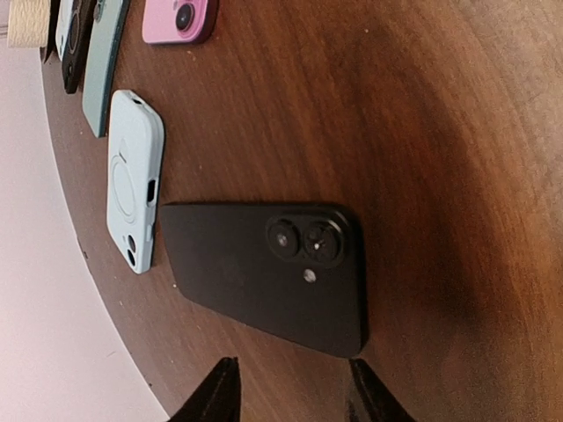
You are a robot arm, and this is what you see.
1. Distance, please: fingertips to the teal phone at (x=110, y=12). In millimeters, please.
283 mm
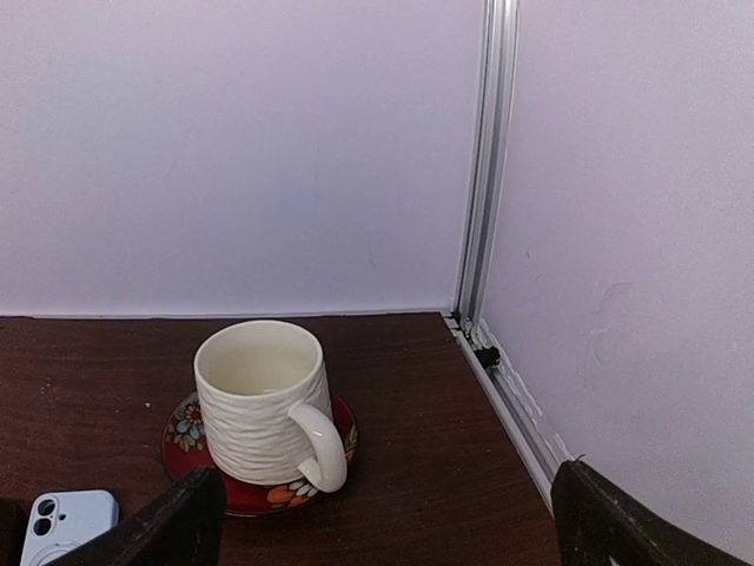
2. Distance, please: fingertips to the phone at (x=68, y=515). In millimeters, please.
266 mm
